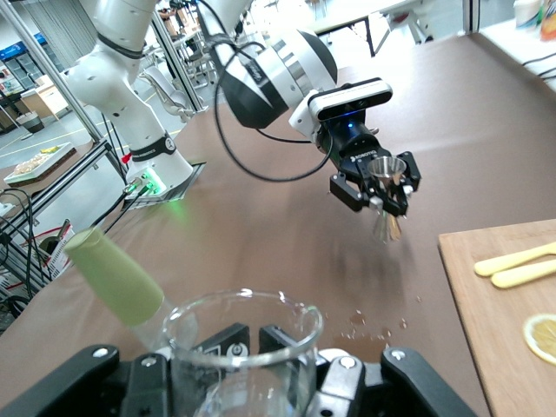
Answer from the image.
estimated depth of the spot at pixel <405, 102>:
96 cm.
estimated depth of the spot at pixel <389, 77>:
115 cm.
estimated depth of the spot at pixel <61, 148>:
175 cm.
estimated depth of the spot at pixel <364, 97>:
44 cm.
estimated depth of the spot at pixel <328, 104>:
44 cm.
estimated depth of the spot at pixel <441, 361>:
40 cm.
